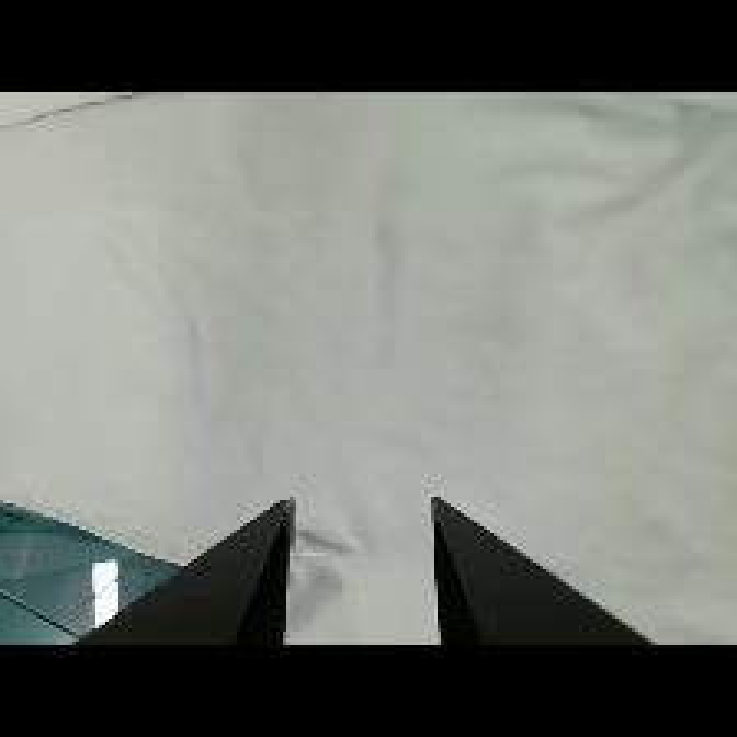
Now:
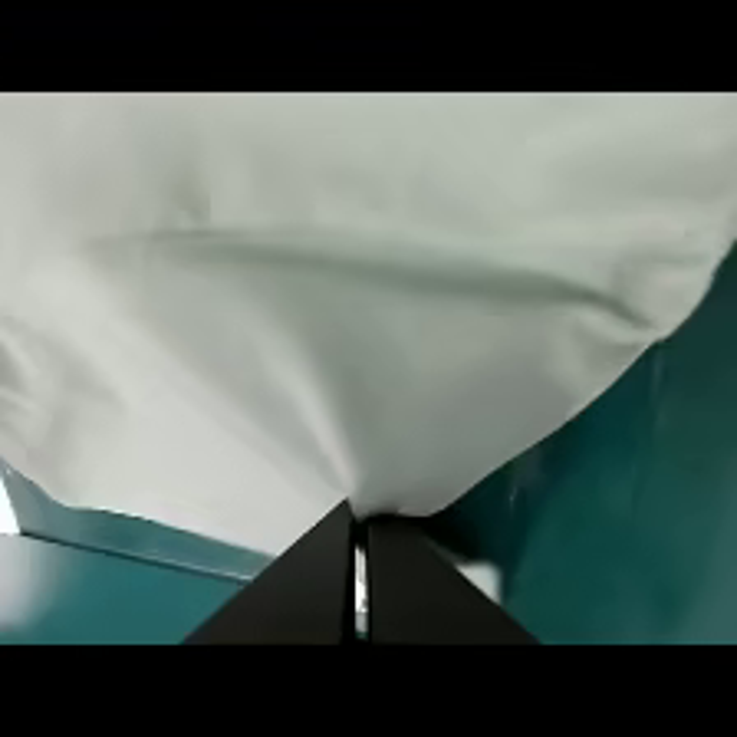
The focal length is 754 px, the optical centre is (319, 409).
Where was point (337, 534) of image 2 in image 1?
on the gripper
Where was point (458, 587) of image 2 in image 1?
on the gripper
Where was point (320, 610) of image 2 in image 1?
on the gripper
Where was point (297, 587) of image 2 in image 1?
on the gripper
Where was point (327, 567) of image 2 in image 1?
on the gripper
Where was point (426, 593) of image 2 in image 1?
on the gripper
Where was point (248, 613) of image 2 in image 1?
on the gripper
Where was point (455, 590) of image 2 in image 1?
on the gripper
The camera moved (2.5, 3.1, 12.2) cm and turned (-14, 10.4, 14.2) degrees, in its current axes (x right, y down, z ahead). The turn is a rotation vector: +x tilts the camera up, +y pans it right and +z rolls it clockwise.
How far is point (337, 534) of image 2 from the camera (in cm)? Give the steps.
Match in image 1: it moves with the camera, so can't triangulate
Depth by eye ≈ 14.8 cm
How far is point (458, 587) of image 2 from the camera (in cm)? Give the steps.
Match in image 1: it moves with the camera, so can't triangulate
Depth by eye ≈ 12.3 cm
